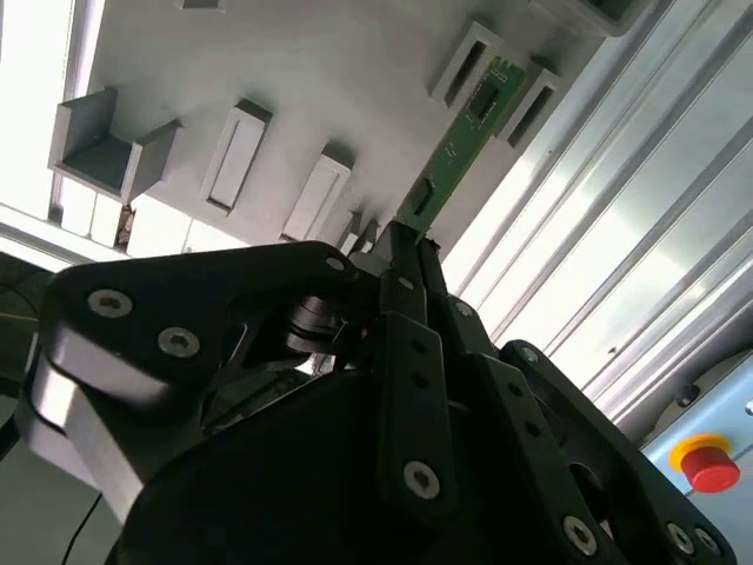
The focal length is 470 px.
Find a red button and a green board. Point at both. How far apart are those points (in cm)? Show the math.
Red button: pixel (710, 470), depth ≈ 28.0 cm
Green board: pixel (479, 117), depth ≈ 15.3 cm
Gap in the image plane ≈ 24.0 cm
Depth gap = 28.0 − 15.3 = 12.7 cm
Straight-line distance = √(gap in the image plane² + depth gap²) = √(24.0² + 12.7²) = 27.2 cm
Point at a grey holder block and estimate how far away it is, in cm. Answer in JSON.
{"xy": [121, 170], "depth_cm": 23.2}
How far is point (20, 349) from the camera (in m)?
1.416
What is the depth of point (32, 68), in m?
0.234
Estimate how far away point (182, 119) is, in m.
0.236
